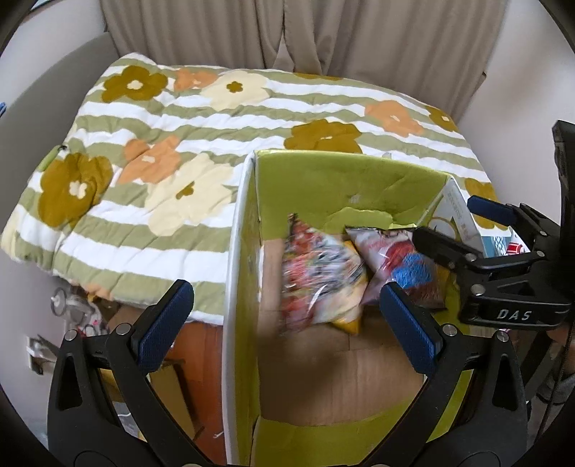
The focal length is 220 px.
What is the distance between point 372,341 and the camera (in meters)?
0.237

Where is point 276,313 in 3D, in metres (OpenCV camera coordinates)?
(-0.014, 0.109, 0.247)

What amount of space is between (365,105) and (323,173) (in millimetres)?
801

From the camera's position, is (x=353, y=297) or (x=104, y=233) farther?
(x=104, y=233)

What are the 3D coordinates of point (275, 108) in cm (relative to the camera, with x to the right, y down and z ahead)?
(-4.8, -42.6, 75.6)

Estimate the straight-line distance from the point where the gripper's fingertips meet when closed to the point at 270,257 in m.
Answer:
0.151

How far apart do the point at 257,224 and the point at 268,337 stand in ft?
0.434

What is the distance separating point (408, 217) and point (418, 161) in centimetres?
55.9

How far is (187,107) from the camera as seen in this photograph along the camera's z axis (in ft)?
2.339

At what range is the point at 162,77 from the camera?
72.7cm

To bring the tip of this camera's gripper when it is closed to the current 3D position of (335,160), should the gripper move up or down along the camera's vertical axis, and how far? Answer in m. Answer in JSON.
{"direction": "up", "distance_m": 0.098}

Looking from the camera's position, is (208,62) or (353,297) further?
(208,62)

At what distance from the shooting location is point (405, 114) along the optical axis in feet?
2.749

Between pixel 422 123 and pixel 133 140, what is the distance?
1.211m

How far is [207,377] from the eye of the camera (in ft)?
2.466

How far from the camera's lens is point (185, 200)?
528 mm

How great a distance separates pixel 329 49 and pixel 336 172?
41.41 inches

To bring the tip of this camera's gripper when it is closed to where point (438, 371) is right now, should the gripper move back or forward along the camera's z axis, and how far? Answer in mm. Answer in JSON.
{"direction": "back", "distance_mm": 81}

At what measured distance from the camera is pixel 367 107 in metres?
0.818

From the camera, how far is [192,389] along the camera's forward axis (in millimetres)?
701

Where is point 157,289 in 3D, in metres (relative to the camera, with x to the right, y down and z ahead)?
(-0.284, 0.147, 0.408)

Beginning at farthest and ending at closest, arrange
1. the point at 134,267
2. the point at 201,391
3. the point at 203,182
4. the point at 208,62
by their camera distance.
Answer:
1. the point at 208,62
2. the point at 201,391
3. the point at 203,182
4. the point at 134,267

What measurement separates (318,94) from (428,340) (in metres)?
0.966

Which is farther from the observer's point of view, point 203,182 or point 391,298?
point 203,182

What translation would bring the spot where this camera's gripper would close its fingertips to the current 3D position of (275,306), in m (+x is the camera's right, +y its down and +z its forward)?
(-0.015, 0.066, 0.120)

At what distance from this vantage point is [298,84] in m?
0.848

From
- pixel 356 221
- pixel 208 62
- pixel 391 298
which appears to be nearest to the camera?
pixel 391 298
